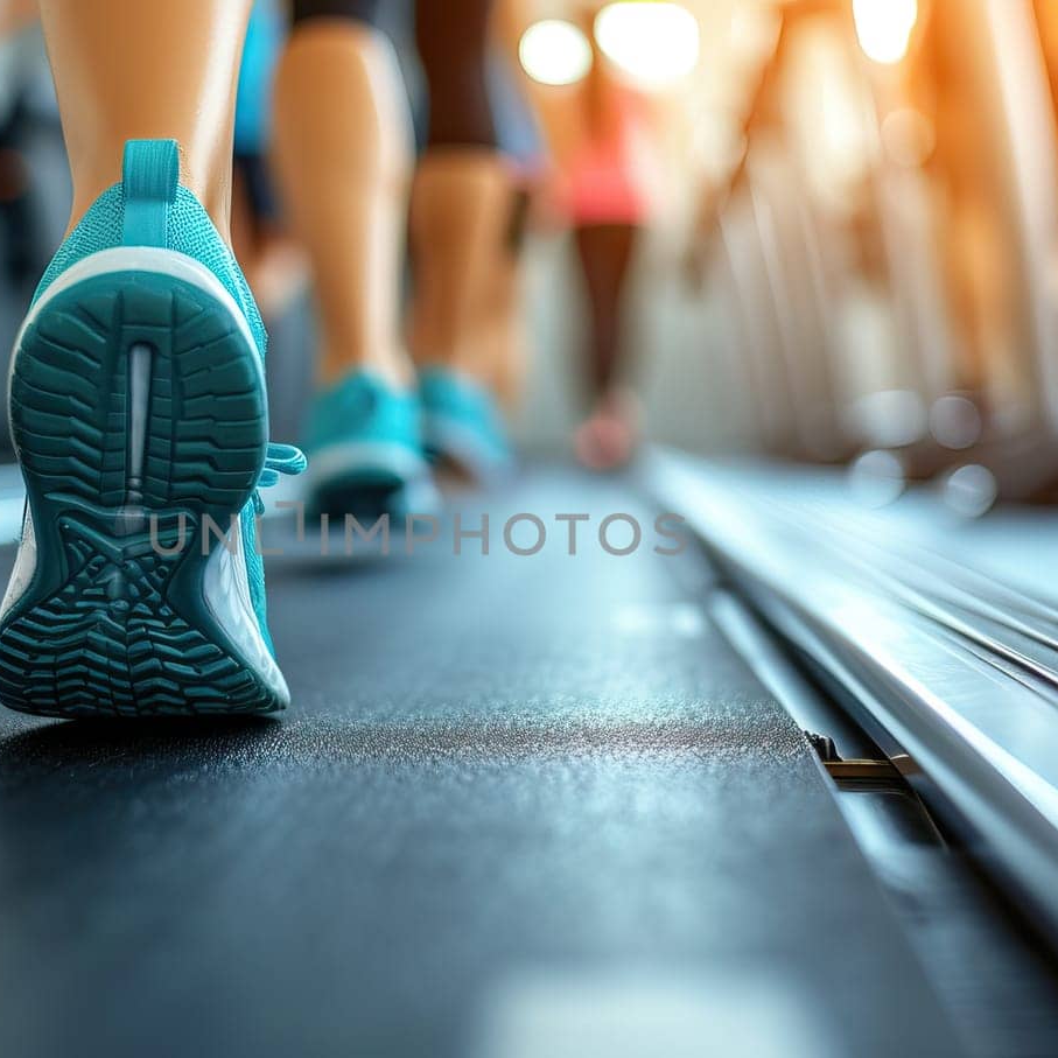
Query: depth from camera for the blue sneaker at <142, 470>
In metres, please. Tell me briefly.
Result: Close to 0.748 m.
